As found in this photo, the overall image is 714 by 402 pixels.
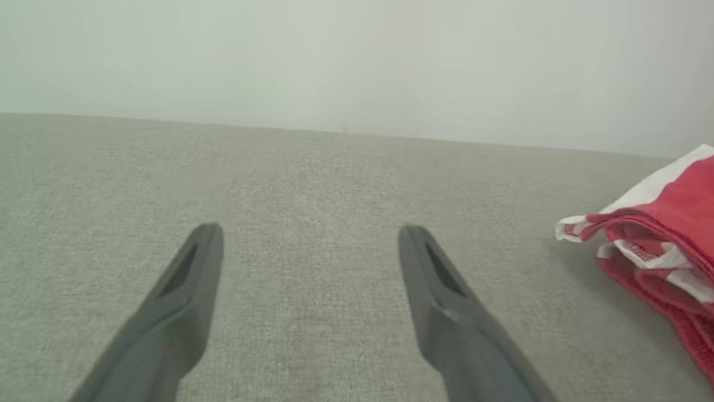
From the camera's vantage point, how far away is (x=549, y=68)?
0.645 metres

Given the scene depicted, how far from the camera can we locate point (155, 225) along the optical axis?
0.251 meters

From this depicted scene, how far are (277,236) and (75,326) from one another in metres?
0.118

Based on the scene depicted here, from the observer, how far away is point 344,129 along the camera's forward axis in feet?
2.076

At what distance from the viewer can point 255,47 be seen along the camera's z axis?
55.3cm

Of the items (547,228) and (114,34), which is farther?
(114,34)

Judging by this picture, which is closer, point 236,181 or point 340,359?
point 340,359

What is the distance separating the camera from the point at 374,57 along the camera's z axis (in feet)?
1.934

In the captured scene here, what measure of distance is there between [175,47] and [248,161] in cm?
29.0

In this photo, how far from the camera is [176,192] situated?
283 millimetres

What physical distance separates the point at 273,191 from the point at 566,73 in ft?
1.706

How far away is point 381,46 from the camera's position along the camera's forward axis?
1.916ft

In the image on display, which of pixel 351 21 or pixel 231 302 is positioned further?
pixel 351 21

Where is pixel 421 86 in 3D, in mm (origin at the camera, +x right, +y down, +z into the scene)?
(85, -155, 622)

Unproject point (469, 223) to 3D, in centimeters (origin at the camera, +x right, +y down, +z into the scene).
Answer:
(7.6, 1.6, 31.0)

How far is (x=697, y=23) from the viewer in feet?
2.133

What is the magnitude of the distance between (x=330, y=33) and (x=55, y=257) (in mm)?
441

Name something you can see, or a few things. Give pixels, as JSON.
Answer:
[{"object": "stacked hems", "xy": [629, 247]}]
